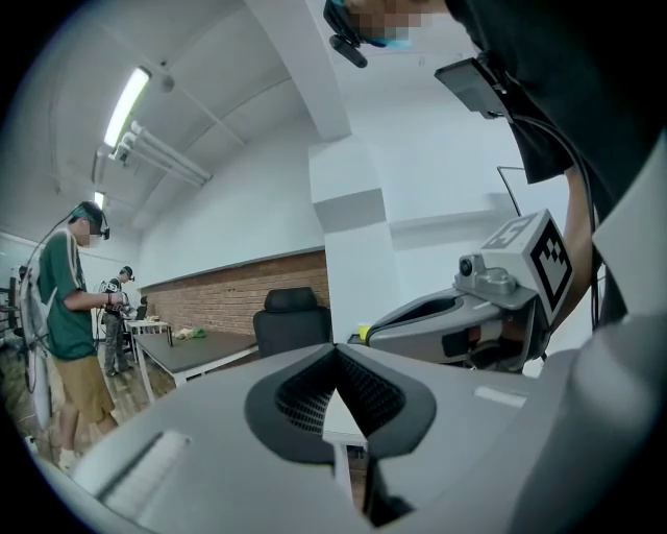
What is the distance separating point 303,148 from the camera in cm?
127.0

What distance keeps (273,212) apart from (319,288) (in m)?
0.743

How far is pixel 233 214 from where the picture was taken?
1.407m

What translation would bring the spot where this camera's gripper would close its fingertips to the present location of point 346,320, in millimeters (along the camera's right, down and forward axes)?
(73, 271, 794)

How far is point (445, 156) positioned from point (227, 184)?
7.204 feet

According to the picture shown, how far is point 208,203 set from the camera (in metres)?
1.612

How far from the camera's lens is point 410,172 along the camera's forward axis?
0.944m

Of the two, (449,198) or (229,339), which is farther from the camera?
(229,339)

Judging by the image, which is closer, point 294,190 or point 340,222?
point 340,222

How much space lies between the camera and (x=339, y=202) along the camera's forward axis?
88.6cm

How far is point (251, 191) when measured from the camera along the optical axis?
1.381 meters

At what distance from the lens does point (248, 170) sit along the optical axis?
1.464 m

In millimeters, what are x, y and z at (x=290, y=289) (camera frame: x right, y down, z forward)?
(-311, 171, 1123)

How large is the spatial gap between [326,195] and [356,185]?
187 millimetres

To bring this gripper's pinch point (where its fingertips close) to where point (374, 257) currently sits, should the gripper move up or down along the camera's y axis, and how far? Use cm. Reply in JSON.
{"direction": "up", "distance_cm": 10.7}

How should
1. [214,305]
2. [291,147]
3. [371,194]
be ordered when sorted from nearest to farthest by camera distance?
1. [371,194]
2. [291,147]
3. [214,305]

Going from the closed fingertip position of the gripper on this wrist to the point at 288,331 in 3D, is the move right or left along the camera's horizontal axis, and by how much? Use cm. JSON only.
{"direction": "left", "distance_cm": 30.1}

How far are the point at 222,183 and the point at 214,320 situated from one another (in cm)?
166.0

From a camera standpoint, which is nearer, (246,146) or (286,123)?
(286,123)

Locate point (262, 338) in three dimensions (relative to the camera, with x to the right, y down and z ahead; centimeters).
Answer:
(-46.1, 47.3, 92.7)

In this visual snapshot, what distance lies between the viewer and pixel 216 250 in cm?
141.9

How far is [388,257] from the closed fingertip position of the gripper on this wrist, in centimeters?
84.8

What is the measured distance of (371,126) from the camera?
108.9 cm

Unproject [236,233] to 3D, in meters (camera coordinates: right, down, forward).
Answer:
(-0.924, -0.316, 1.354)

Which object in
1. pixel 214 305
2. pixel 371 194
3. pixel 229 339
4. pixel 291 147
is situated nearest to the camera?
pixel 371 194

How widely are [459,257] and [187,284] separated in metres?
3.056

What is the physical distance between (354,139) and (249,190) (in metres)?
1.107
